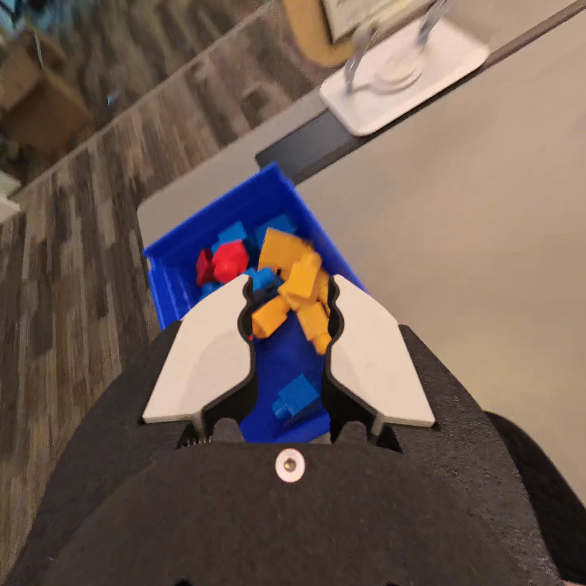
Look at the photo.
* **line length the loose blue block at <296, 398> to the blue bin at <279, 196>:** 262 millimeters.
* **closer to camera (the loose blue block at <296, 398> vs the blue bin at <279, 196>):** The loose blue block.
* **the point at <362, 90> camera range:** 425 millimeters.
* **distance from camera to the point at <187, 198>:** 482 millimeters.
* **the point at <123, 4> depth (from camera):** 2982 millimeters.
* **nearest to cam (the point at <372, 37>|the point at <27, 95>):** The point at <372, 37>.
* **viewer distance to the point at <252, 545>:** 40 millimeters.
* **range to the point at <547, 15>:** 365 millimeters.
